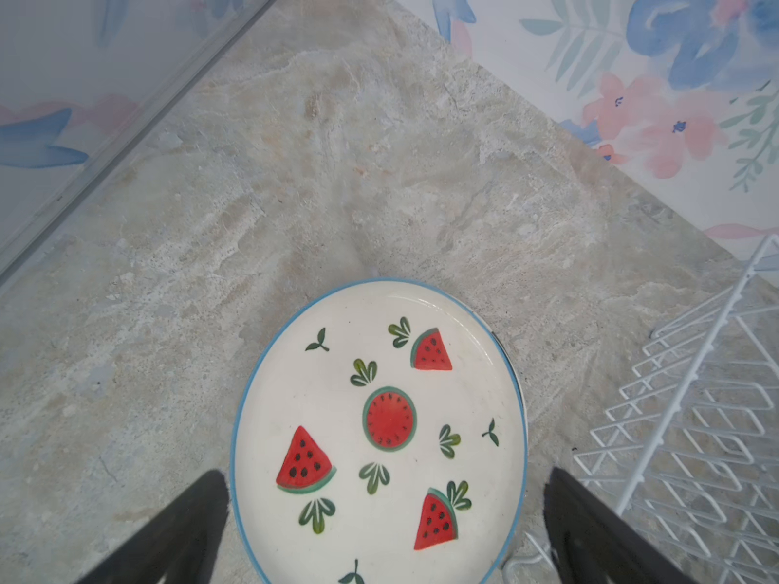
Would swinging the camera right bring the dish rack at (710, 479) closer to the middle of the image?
yes
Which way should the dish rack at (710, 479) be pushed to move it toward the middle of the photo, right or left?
left
